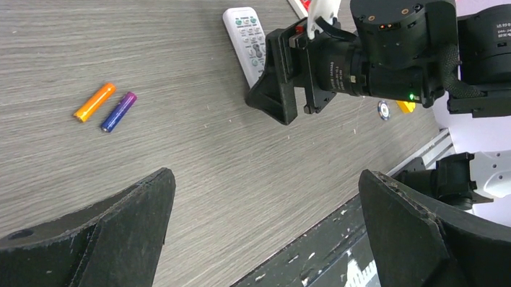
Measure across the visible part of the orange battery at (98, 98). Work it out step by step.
Real size ≈ 4.3 cm
Edge pixels: (78, 119), (113, 84)
Size in the image = √((113 − 78)² + (119 − 84)²) = 49 px
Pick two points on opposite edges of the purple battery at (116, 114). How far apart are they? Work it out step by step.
Real size ≈ 4.4 cm
Edge pixels: (104, 130), (133, 94)
Size in the image = √((133 − 104)² + (130 − 94)²) = 46 px
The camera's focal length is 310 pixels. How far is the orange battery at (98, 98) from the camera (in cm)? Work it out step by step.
Distance = focal length × real size ÷ size in the image = 310 × 4.3 ÷ 49 = 27.2 cm
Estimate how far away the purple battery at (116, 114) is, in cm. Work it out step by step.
Distance = focal length × real size ÷ size in the image = 310 × 4.4 ÷ 46 = 29.7 cm
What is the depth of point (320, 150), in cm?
47.4
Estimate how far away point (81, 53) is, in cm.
28.3
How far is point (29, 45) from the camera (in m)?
0.26
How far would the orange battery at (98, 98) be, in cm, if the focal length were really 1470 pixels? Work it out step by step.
Distance = focal length × real size ÷ size in the image = 1470 × 4.3 ÷ 49 = 129.0 cm
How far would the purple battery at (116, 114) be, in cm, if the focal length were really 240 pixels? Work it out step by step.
Distance = focal length × real size ÷ size in the image = 240 × 4.4 ÷ 46 = 23.0 cm
